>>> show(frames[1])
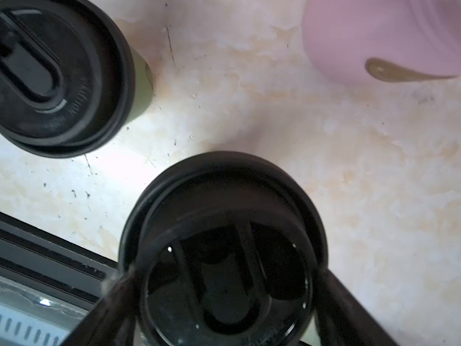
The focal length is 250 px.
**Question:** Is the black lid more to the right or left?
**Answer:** left

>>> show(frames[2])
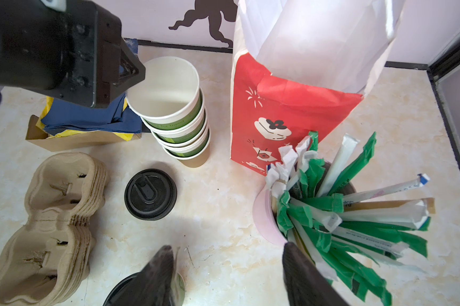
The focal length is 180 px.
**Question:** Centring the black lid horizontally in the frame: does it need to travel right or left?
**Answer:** right

